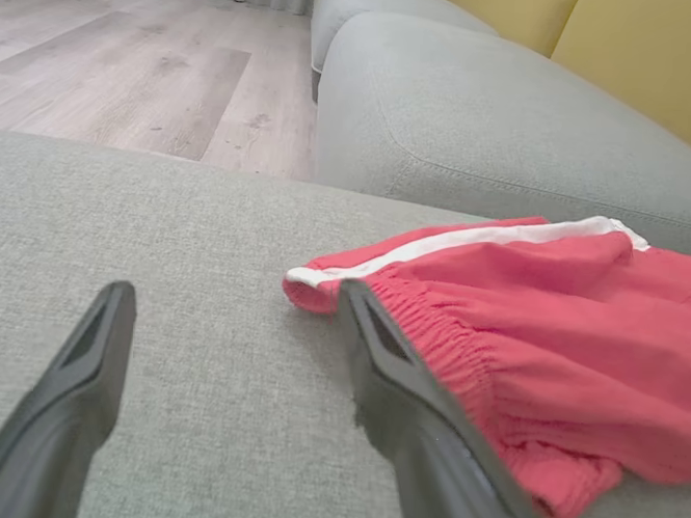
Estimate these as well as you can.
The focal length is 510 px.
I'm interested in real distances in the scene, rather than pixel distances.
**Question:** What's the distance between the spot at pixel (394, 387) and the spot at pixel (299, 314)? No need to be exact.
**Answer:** 15cm.

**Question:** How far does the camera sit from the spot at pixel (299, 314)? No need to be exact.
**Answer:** 23cm.

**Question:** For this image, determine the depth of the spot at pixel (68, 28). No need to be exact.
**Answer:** 185cm.

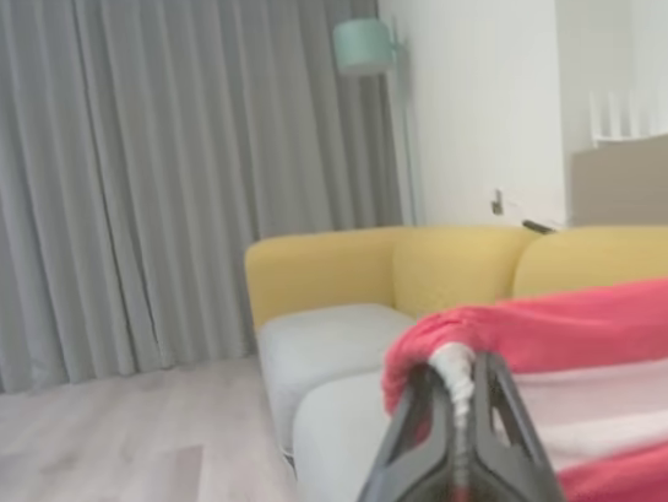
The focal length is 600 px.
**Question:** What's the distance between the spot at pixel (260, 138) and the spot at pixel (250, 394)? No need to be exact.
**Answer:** 152cm.

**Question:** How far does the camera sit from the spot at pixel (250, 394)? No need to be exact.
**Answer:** 272cm.

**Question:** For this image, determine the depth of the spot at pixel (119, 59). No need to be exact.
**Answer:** 345cm.

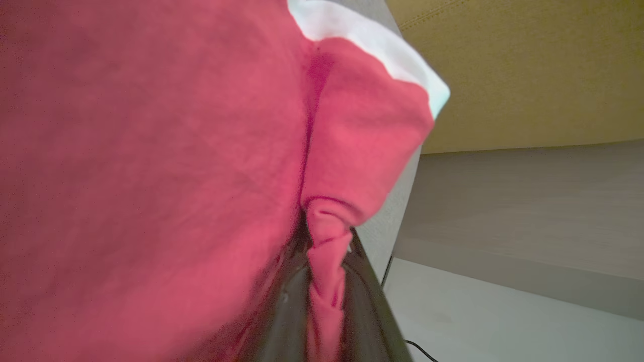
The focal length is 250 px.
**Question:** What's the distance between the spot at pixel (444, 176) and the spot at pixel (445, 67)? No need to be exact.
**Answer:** 25cm.

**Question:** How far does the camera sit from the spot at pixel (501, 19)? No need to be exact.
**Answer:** 26cm.

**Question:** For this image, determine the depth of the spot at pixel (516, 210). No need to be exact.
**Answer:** 41cm.

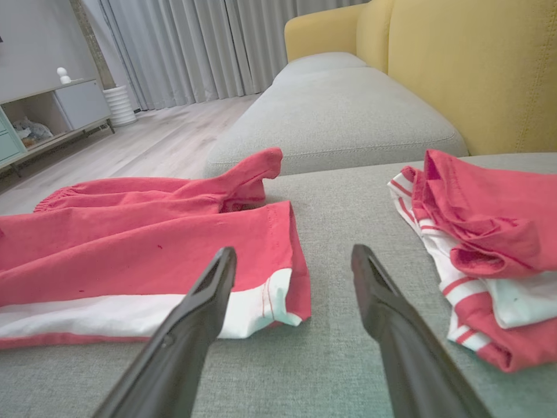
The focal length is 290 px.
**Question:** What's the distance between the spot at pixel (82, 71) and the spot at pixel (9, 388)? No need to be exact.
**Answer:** 355cm.

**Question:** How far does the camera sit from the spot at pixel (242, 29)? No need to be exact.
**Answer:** 328cm.

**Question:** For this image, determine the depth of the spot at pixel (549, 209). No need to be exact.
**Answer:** 17cm.

